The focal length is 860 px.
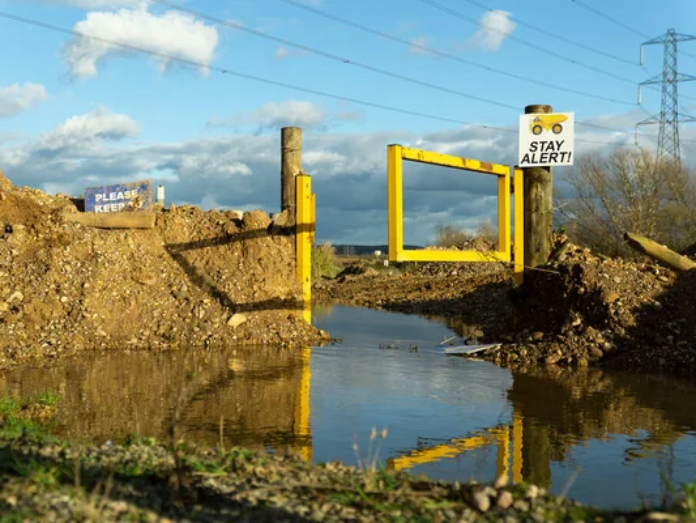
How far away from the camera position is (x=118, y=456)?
5.40 metres

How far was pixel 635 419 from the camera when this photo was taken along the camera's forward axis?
350 inches

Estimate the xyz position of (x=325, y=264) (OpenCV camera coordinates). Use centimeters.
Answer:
(-95, 14, 3677)

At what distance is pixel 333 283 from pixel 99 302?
1830 centimetres

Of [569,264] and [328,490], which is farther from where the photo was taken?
[569,264]

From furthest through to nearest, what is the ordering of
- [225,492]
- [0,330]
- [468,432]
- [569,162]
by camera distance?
[569,162]
[0,330]
[468,432]
[225,492]

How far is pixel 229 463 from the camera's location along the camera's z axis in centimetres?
531

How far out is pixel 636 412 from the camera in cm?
925

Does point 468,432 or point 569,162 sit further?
point 569,162

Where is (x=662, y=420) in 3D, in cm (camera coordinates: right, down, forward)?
(323, 163, 883)

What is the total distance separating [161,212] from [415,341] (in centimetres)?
538

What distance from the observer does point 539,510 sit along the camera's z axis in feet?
14.8

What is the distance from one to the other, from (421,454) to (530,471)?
3.01 ft

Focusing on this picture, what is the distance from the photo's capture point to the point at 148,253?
1548 centimetres

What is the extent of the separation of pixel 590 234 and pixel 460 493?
29.1 metres

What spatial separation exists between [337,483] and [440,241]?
139ft

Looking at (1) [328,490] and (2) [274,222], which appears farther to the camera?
(2) [274,222]

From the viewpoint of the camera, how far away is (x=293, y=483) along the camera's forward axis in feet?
16.0

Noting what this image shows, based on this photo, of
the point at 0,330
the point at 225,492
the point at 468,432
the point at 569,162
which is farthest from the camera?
the point at 569,162

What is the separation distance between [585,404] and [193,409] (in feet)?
14.3

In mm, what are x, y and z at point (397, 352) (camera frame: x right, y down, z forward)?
(809, 1480, 14002)

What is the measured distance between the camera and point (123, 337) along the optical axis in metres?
13.9

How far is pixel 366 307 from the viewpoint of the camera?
24.5 metres
